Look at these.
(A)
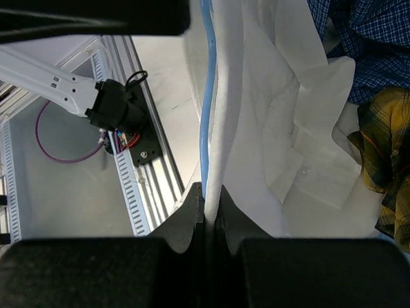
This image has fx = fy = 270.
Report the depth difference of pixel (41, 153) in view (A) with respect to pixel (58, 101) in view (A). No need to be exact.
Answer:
0.29 metres
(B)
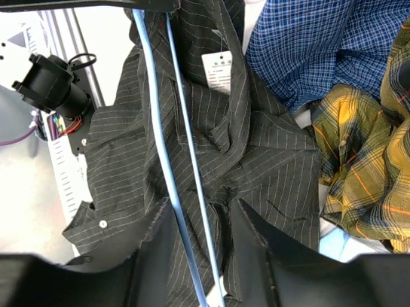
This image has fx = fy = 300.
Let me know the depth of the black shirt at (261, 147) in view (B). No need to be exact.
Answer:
0.41 metres
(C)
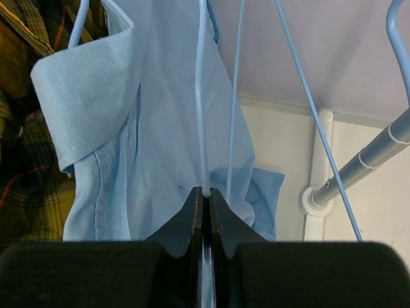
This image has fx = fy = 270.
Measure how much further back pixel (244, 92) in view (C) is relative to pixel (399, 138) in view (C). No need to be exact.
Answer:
0.38 metres
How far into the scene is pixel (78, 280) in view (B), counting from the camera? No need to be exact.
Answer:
0.04 metres
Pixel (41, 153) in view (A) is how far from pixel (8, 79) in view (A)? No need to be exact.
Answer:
0.39 metres
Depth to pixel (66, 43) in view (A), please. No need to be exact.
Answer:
0.72 metres
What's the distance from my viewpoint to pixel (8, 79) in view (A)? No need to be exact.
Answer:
0.38 metres
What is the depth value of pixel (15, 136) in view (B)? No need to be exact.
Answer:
0.60 metres
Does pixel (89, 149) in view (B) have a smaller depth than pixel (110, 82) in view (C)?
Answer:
nope
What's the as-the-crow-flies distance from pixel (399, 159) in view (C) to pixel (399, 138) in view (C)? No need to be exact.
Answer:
0.38 metres
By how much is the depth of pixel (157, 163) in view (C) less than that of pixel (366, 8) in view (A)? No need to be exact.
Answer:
0.11 metres
